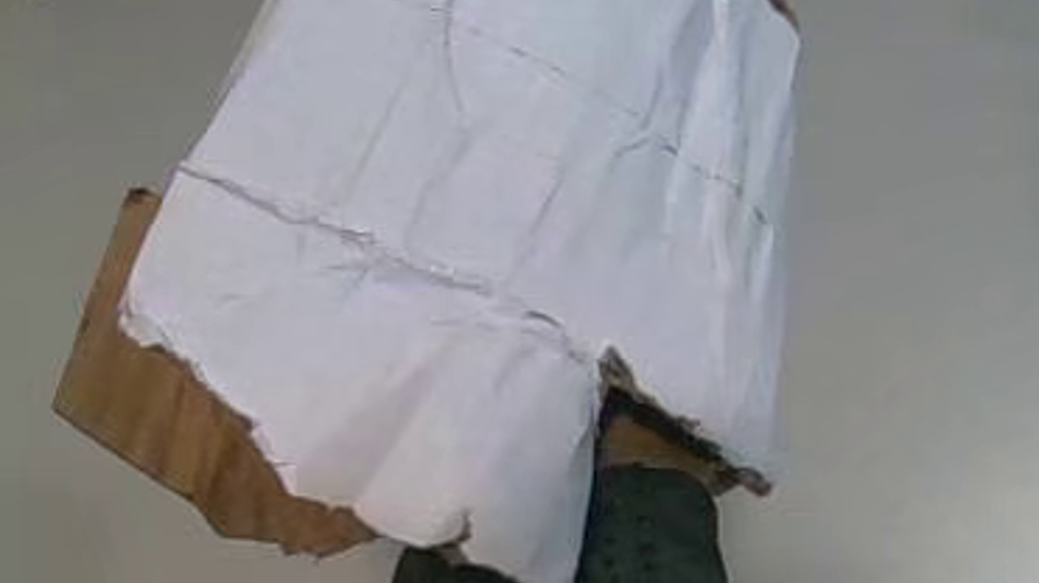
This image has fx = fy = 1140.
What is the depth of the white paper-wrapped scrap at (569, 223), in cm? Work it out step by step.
Actual size ≈ 5.8 cm
Endpoints: (243, 51), (778, 334)
Size in the image = √((778 − 243)² + (334 − 51)²) = 605 px
Distance from the camera = focal length × actual size ÷ size in the image = 1140 × 5.8 ÷ 605 = 10.9 cm
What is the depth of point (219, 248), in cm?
9.5
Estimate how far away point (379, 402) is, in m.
0.088
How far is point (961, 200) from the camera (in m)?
0.298
